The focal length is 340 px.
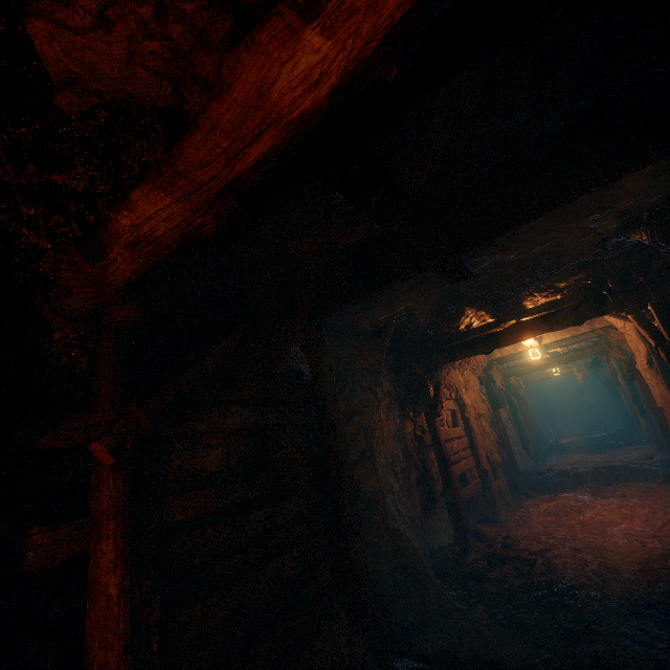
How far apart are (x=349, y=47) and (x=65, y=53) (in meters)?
1.54

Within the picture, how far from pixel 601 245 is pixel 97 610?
6.83 metres

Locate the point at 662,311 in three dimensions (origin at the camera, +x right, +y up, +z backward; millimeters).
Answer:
(5070, 365, -5191)

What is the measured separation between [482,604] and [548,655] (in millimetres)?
1271

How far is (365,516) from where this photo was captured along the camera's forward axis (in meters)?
4.95

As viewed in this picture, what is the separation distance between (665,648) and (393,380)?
4905 millimetres

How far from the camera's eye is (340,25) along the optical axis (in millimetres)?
1059

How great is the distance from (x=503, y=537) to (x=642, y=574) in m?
2.88

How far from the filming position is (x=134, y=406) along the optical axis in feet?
7.85

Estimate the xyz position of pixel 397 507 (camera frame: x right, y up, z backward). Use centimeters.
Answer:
(103, -284, -552)

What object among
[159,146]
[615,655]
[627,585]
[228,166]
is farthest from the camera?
[627,585]

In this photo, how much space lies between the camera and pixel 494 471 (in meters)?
9.55

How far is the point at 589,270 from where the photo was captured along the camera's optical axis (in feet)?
19.0

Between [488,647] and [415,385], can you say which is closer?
[488,647]

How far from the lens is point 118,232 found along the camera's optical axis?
170cm

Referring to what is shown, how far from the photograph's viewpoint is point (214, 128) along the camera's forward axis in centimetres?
135

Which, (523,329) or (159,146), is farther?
(523,329)

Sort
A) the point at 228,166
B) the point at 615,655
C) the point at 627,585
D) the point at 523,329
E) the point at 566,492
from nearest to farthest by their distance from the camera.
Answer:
1. the point at 228,166
2. the point at 615,655
3. the point at 627,585
4. the point at 523,329
5. the point at 566,492

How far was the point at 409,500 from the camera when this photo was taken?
21.1ft

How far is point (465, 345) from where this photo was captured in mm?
6625

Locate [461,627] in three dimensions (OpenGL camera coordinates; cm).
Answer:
(160, -372, -426)

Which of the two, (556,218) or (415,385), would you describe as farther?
(415,385)

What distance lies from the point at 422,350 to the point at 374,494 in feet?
11.2
